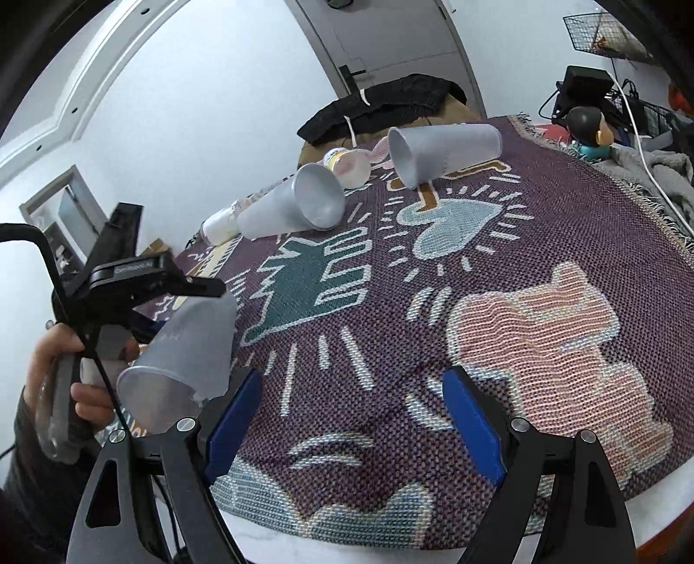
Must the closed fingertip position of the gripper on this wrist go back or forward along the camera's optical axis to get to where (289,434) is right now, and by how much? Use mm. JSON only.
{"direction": "forward", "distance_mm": 22}

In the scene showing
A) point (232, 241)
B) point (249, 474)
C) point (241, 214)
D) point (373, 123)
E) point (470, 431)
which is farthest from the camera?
point (373, 123)

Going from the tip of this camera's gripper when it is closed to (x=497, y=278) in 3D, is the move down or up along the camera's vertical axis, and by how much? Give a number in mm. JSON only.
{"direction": "up", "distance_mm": 50}

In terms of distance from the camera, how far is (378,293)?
0.208 metres

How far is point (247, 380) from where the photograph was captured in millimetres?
97

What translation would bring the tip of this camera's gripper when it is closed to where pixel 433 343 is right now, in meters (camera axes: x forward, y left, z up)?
(0.028, -0.049, 0.009)

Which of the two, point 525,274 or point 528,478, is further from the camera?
point 525,274

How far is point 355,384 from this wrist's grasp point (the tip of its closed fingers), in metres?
0.036

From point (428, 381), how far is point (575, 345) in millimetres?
91

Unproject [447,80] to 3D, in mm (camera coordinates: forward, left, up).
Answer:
(474, -243, 547)

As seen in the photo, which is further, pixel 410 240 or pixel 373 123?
pixel 373 123

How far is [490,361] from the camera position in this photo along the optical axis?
0.132 m

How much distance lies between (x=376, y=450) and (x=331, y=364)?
71mm

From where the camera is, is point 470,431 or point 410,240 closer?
point 470,431

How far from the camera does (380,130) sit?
0.648m

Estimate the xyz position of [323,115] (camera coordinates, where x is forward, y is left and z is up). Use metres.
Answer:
(0.677, 0.085, 0.561)

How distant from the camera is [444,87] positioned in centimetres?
47.8

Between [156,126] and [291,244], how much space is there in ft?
7.351

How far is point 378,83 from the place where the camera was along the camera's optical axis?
126.7 cm

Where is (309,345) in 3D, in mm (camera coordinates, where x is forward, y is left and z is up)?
(201, 32, -36)

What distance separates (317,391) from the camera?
0.167 meters

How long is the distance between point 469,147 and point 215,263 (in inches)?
18.05

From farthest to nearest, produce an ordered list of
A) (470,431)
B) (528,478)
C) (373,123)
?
(373,123) > (470,431) > (528,478)

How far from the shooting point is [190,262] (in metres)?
0.526

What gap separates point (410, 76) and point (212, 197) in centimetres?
188.5

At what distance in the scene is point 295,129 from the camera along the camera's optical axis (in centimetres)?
152.4

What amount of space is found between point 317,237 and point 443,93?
52.1cm
